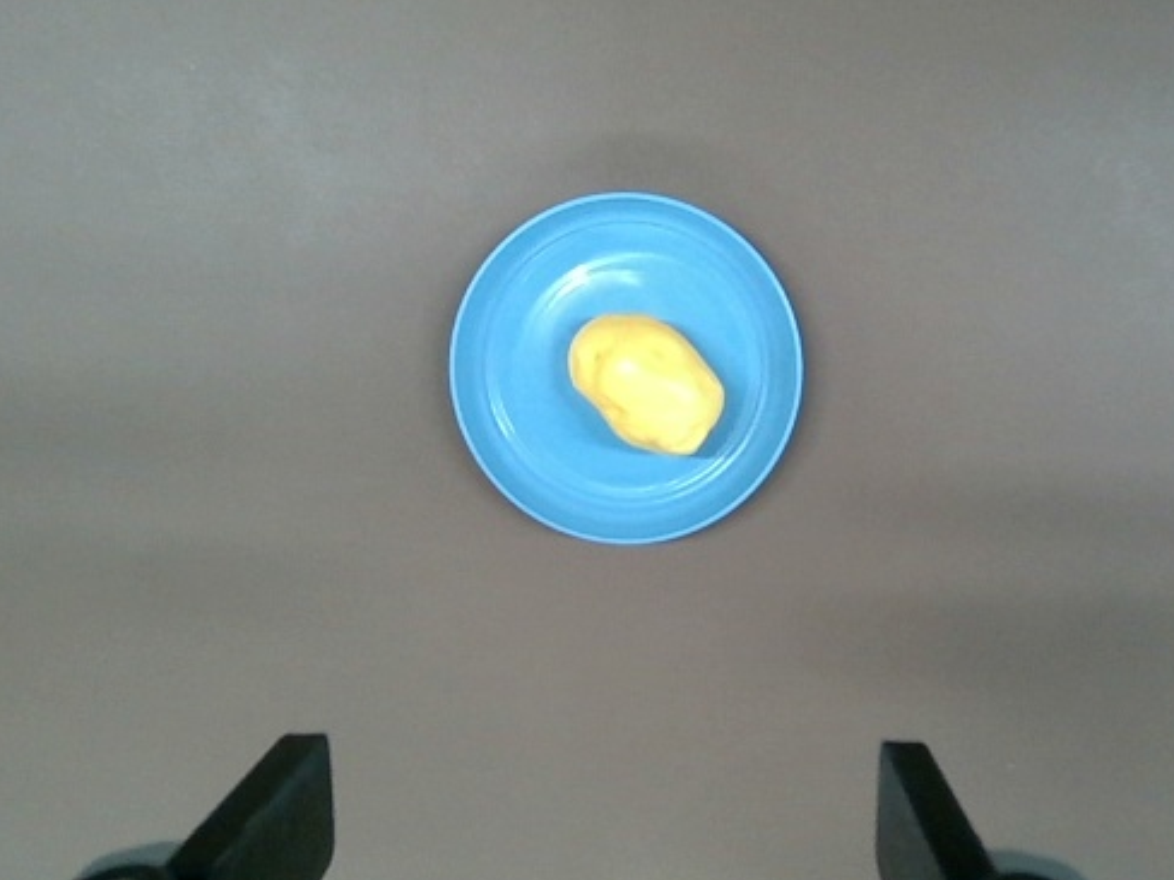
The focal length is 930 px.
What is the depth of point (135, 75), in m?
0.530
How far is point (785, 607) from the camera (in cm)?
56.2
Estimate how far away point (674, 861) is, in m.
0.587
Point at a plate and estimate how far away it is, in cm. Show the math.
Position in the image: (645, 253)
Edge pixels: (451, 367), (802, 367)
Apparent size = 802 - 451 = 351 px
Real size: about 19.8 cm
Distance = focal length * real size / apparent size = 930 * 19.8 / 351 = 52.5 cm
